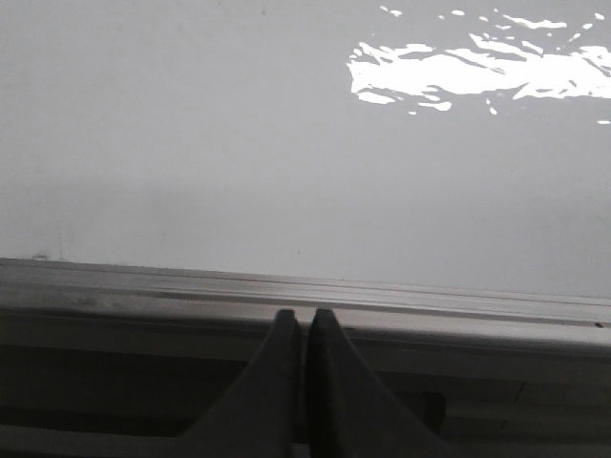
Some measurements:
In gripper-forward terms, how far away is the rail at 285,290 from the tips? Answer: Roughly 2.6 in ahead of the tips.
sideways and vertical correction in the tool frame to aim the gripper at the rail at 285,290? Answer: It's 0.3 in left and 0.9 in down.
